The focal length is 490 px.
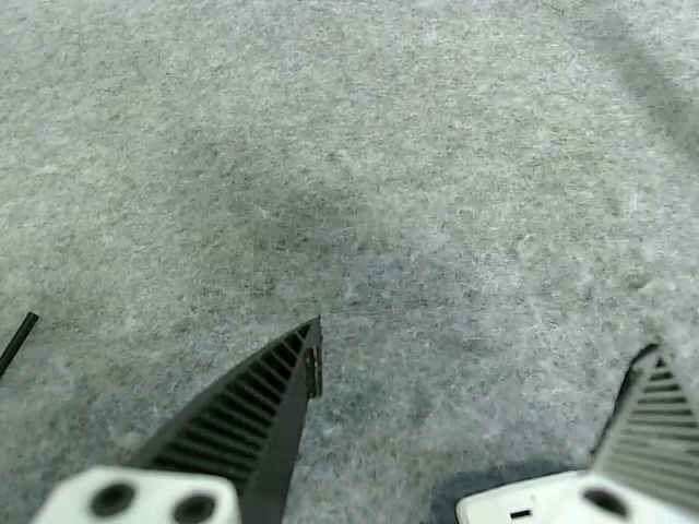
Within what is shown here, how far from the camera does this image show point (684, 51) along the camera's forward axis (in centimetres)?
27.9

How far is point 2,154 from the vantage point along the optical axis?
278 millimetres

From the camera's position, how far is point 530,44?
29.2cm

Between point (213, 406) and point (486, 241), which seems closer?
point (213, 406)

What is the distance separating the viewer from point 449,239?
22.6cm

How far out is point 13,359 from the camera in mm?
211

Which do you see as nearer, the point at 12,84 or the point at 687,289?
the point at 687,289

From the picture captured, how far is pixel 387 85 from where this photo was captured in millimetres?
284

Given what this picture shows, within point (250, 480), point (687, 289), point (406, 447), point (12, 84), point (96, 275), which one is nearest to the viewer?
point (250, 480)

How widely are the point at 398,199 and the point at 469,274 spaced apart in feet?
0.171

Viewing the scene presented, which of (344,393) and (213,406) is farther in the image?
(344,393)

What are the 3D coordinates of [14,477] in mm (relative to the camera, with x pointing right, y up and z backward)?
(-126, -81, -185)

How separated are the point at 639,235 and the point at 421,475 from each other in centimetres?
14.2

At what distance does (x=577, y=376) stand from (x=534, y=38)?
20.6 cm

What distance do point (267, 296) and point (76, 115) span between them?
0.577 ft

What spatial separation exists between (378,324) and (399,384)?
27 mm

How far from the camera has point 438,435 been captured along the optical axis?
0.595ft

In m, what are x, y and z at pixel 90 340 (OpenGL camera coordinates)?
(-0.112, -0.034, -0.214)

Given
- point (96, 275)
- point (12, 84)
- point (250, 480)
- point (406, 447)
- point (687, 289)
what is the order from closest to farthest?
point (250, 480), point (406, 447), point (687, 289), point (96, 275), point (12, 84)

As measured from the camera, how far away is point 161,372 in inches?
7.95

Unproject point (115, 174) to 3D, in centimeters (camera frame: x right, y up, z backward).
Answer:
(-12.4, 4.7, -26.3)

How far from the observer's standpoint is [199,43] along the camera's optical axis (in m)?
0.318

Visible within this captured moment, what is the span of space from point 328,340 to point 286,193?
0.082m
